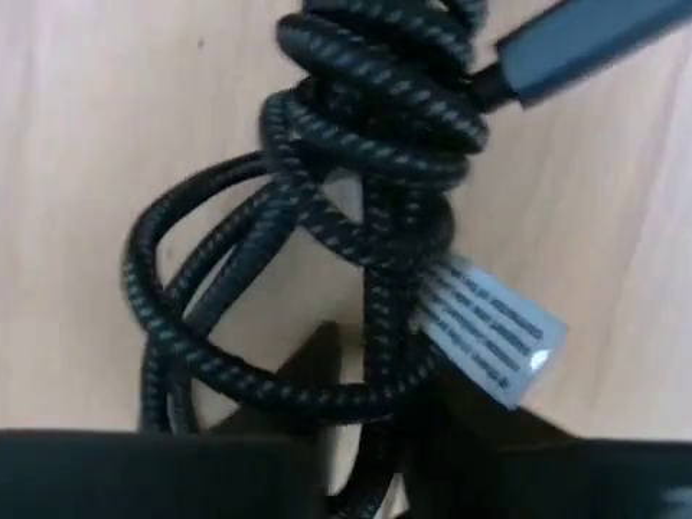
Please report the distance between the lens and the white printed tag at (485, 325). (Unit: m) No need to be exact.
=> around 0.08 meters
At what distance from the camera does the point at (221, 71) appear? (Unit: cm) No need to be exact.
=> around 11 centimeters
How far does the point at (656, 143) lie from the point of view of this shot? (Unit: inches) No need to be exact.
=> around 5 inches
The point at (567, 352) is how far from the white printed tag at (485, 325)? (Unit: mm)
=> around 52 millimeters
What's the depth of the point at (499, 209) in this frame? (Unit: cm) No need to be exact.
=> around 12 centimeters
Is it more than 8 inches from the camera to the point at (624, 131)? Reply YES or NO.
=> NO
